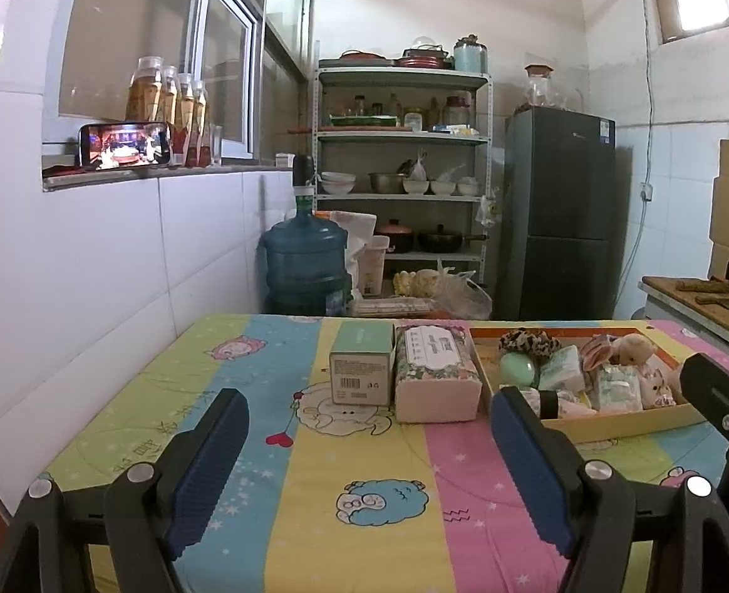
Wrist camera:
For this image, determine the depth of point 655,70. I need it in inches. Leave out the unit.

55.7

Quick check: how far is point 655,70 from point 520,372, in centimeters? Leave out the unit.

222.9

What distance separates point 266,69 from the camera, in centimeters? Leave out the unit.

150.0

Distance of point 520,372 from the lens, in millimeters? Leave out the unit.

419

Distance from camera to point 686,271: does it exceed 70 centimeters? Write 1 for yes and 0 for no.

1

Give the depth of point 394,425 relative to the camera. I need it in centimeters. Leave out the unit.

38.1

